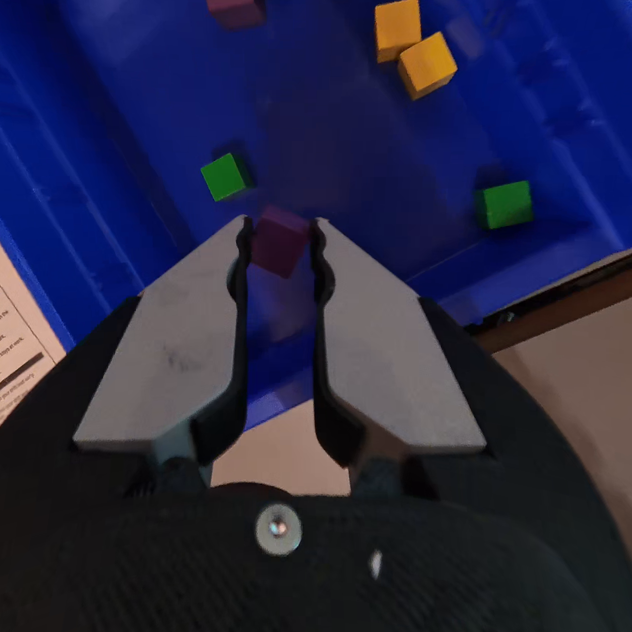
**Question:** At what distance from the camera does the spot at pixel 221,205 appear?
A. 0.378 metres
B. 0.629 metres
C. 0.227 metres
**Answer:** C

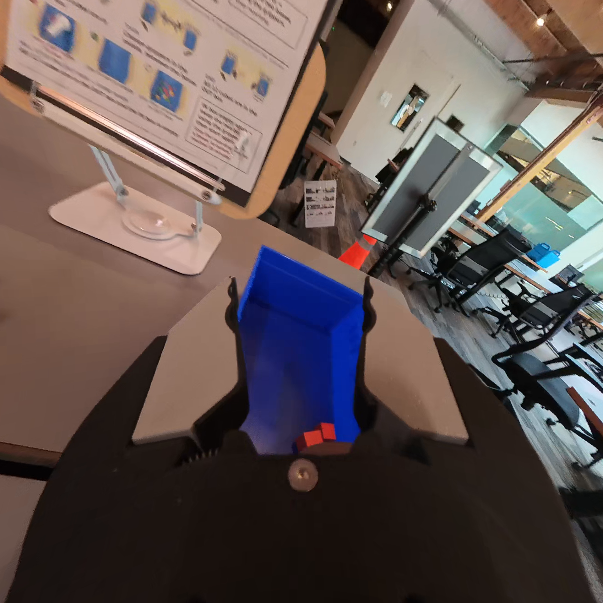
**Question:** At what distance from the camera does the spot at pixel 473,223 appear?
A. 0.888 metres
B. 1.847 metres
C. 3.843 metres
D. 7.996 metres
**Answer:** C

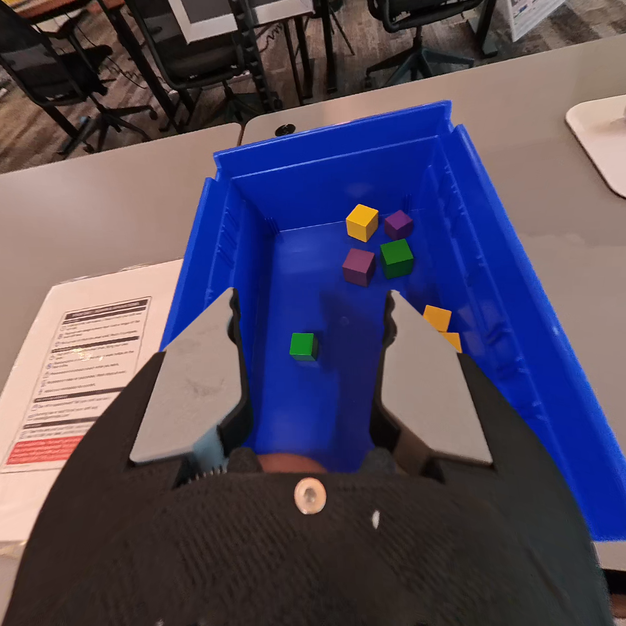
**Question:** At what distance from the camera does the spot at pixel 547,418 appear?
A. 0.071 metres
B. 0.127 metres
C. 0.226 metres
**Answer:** B

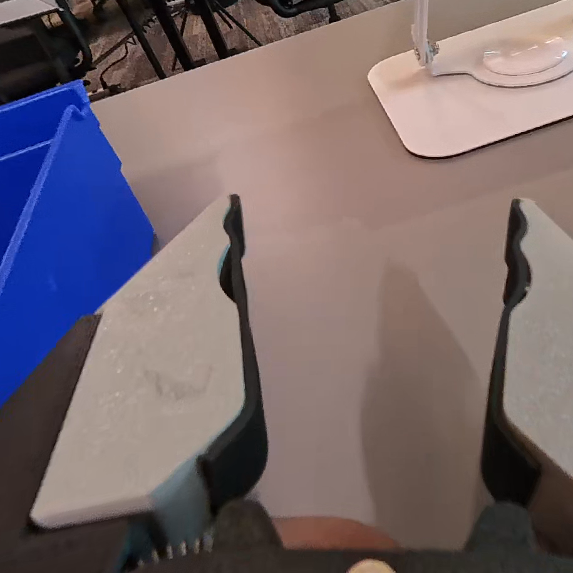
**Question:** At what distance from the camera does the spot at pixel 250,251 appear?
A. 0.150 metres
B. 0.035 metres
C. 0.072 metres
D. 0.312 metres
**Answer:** D

